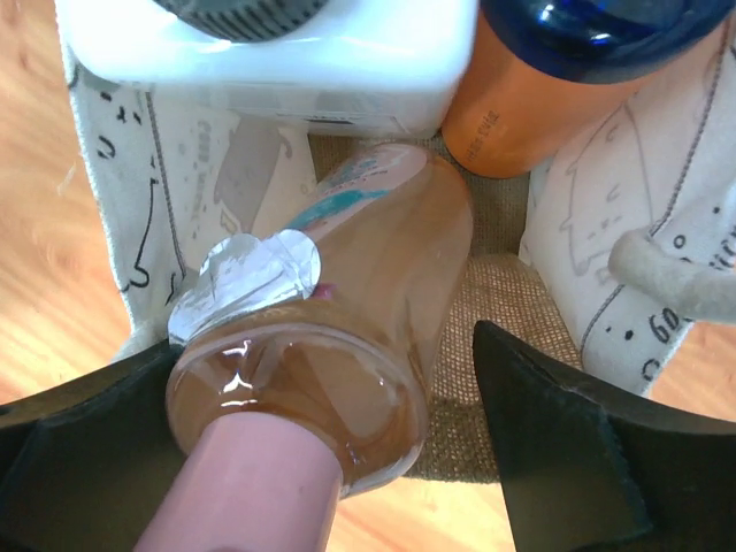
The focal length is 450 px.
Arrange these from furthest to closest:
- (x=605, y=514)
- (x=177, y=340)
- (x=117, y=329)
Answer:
(x=117, y=329) > (x=177, y=340) > (x=605, y=514)

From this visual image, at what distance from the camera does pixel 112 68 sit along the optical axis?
0.092 m

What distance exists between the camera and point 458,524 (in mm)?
309

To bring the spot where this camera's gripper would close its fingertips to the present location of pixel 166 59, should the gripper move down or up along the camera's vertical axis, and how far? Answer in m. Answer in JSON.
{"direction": "up", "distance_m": 0.063}

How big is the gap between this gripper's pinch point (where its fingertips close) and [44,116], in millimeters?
234

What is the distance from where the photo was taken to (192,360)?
0.300 ft

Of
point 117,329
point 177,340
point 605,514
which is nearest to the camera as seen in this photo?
point 605,514

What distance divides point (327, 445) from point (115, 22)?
92mm

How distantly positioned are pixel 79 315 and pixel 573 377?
1.004 feet

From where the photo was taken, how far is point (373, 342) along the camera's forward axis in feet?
0.296

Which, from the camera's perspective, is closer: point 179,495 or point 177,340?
point 179,495

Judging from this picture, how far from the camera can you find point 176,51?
89mm

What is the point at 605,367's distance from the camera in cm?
14.0

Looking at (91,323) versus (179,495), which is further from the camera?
(91,323)

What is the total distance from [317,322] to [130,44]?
0.067 meters

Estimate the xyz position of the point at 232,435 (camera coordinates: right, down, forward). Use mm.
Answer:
(-23, 29, 79)

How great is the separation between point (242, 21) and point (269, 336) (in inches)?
2.24

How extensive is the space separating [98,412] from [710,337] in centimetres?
29.3

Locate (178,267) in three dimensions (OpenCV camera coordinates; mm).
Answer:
(-55, -2, 131)

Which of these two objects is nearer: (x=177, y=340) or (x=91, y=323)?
(x=177, y=340)

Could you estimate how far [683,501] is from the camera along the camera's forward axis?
0.055 metres

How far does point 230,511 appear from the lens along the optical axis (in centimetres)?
6.9

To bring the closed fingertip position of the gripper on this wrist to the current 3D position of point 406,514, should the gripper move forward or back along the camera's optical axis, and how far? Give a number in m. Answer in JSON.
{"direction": "forward", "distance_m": 0.163}

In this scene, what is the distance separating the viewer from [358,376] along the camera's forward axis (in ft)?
0.290

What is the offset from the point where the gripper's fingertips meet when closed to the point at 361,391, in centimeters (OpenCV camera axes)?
(0.6, 0.4, -6.0)

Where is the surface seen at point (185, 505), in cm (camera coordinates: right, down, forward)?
(-2.9, 3.7, 7.1)
